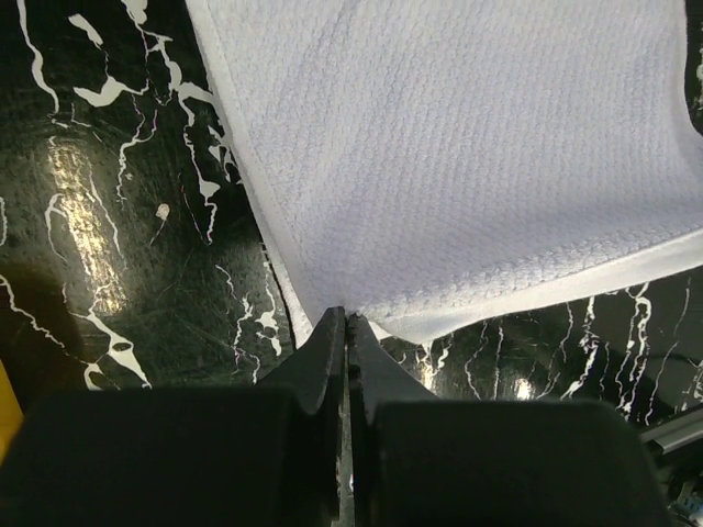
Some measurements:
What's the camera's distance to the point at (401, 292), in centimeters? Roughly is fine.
~15 cm

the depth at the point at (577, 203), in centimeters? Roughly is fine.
~20 cm

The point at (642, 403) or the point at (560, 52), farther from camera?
The point at (642, 403)

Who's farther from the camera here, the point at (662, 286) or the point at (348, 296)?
The point at (662, 286)

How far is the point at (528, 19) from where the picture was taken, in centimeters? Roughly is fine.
~19 cm

